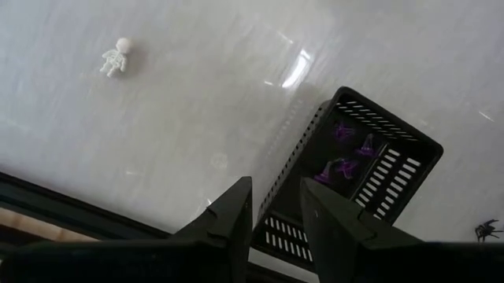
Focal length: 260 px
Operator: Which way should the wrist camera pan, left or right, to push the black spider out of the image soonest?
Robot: left
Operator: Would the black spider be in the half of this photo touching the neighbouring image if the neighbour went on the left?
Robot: no
